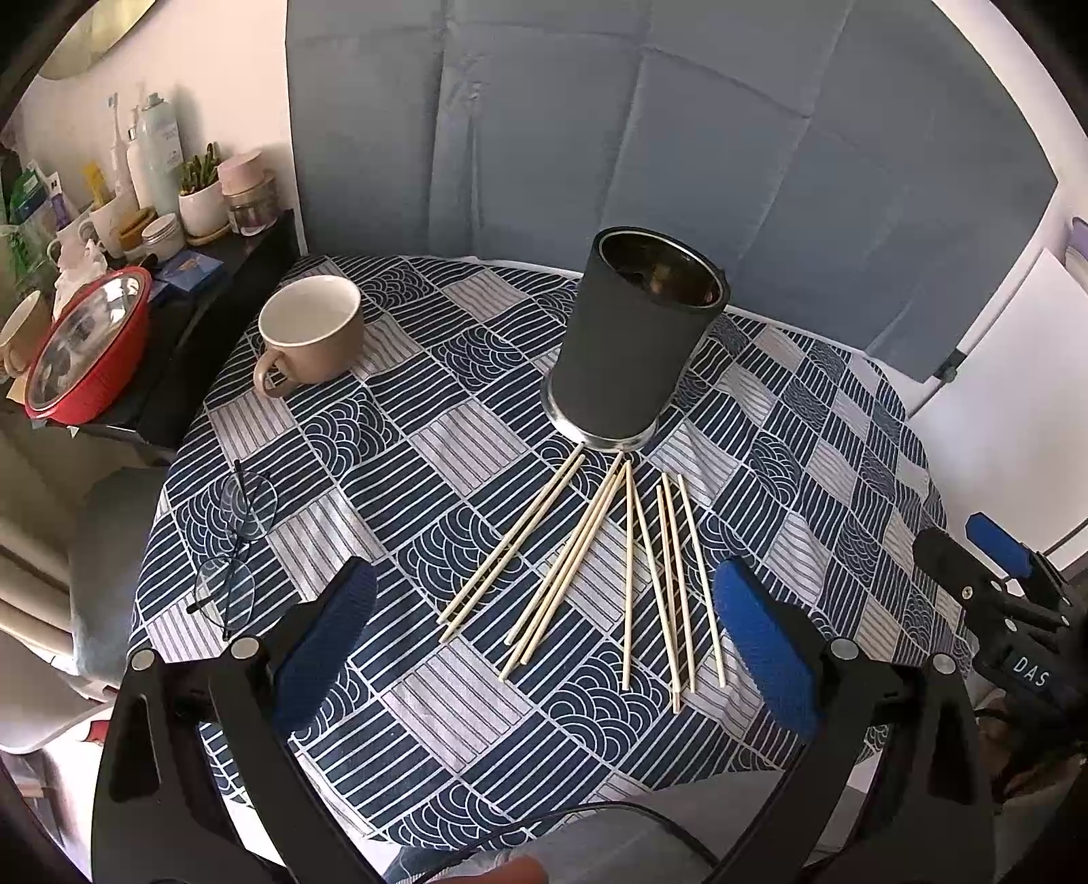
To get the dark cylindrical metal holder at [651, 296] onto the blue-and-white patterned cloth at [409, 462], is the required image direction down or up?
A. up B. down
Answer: B. down
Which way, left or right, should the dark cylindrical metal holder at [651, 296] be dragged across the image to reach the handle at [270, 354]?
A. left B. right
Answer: A. left
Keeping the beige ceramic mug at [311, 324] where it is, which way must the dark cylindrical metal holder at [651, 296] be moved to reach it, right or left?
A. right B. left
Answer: B. left
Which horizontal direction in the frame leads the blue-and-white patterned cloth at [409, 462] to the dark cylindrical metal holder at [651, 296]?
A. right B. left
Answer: A. right
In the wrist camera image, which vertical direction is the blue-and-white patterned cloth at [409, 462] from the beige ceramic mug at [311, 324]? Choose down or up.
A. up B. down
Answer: B. down
